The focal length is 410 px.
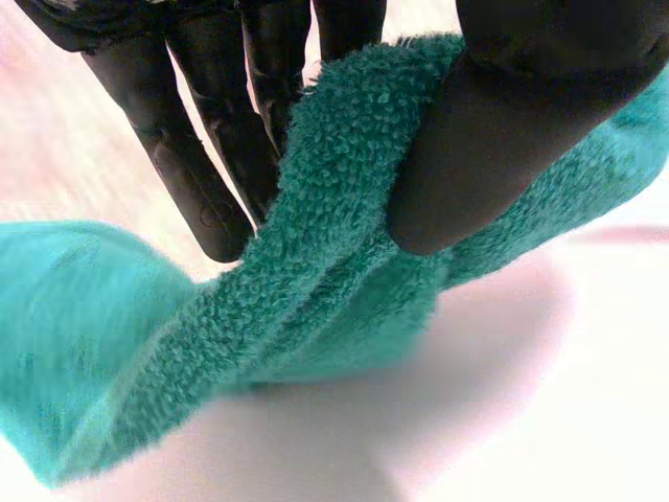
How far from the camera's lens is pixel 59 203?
0.558 meters

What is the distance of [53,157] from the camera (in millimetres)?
556

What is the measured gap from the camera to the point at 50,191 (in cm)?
55.5

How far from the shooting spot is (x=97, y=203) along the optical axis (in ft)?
1.876

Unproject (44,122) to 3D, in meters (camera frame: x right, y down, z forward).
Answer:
(-0.393, -0.178, 0.549)

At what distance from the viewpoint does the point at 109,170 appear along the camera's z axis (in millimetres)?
580

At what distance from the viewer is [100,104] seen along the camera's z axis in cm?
56.9

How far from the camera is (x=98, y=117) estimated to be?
57.0cm

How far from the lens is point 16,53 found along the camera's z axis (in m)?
0.531

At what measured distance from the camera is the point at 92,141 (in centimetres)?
57.1
